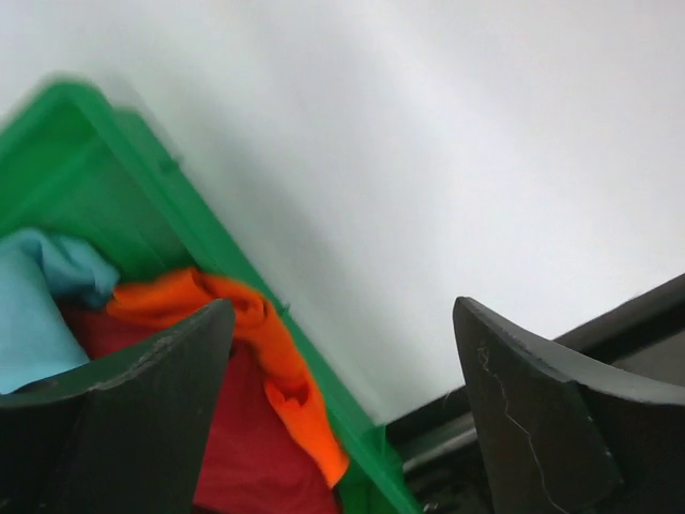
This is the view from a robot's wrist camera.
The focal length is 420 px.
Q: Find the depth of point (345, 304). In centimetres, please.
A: approximately 31 centimetres
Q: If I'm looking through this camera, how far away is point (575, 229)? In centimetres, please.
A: approximately 27 centimetres
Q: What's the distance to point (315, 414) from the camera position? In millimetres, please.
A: approximately 241 millimetres
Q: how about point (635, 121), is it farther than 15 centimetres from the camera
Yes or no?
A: yes
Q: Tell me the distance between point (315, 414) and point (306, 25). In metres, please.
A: approximately 0.23 metres
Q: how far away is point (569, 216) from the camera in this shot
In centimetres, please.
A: approximately 27 centimetres
